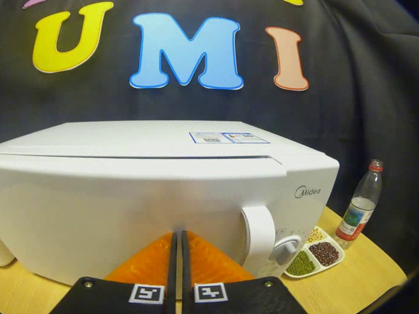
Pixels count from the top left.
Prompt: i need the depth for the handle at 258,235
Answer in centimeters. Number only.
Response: 12.6

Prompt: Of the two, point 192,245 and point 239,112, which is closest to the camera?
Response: point 192,245

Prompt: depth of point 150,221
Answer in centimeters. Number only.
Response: 13.0

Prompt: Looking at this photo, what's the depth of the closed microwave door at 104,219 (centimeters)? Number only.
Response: 12.3

